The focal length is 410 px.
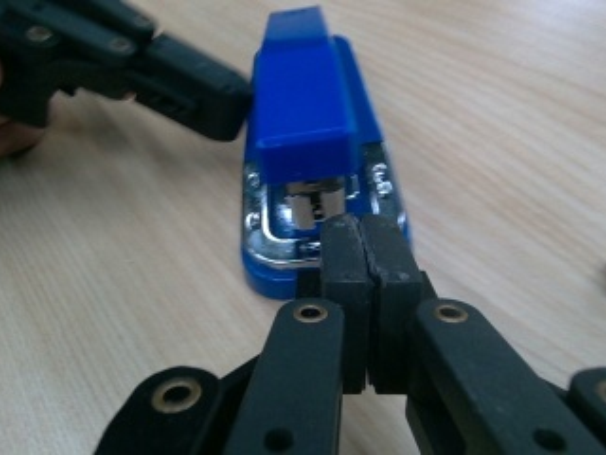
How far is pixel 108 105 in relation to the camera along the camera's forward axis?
0.698ft

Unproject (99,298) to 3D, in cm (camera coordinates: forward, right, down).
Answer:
(14.8, -7.1, 2.5)

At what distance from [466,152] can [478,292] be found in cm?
6.2

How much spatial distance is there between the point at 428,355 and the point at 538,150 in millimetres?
130

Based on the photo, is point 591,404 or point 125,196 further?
point 125,196

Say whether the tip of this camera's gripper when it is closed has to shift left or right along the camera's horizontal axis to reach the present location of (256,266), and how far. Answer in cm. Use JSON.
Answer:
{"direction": "left", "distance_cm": 2.9}

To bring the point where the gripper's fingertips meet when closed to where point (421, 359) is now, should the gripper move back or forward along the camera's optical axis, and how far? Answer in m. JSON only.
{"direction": "back", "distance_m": 0.046}

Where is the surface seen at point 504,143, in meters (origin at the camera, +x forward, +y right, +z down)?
(0.162, 0.082, -0.034)

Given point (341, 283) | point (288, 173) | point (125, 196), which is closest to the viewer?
point (341, 283)

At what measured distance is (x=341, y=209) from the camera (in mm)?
101

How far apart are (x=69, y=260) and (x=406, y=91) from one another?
15.8 centimetres

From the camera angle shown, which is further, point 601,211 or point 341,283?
point 601,211

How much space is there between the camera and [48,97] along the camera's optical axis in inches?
5.67

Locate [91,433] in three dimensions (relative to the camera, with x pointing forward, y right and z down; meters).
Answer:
(0.121, -0.061, 0.059)

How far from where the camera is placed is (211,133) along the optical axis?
0.155 metres

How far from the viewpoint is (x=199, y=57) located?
14.8 cm

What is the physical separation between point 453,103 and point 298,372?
0.524 ft

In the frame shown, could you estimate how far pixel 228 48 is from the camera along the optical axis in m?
0.229

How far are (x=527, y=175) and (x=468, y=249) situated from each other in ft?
0.137

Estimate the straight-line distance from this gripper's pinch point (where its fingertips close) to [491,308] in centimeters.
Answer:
4.9

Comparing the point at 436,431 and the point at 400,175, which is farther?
the point at 400,175

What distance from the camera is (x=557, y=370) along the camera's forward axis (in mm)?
111

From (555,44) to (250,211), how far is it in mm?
172

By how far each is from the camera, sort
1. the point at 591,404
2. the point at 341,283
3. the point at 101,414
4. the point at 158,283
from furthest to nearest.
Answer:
the point at 158,283 → the point at 101,414 → the point at 341,283 → the point at 591,404

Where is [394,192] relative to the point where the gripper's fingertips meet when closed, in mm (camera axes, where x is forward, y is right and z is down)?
(21, 16, -18)

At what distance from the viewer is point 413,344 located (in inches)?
2.71

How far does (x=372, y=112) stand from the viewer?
0.166 metres
